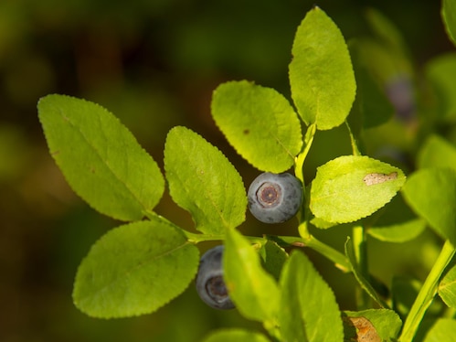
Input: I'd like the distance from the camera to the surface at <139, 278>.
Output: It's about 13.3 cm away.
Input: what is distance between the green leaf located at <100, 157> and the dark blue berry located at <213, 280>
Output: Best guess: 2.3 cm.
Input: Looking at this photo, what's the depth of the dark blue berry located at <213, 280>?
Output: Around 14.3 cm.
Input: Depth to the green leaf located at <100, 157>, please.
Output: The depth is 13.5 cm.
Input: At what distance from the camera does the surface at <311, 84> appear?
Output: 14.0 cm or so.
Input: What's the depth to the surface at <433, 177>?
Output: Around 13.1 cm.
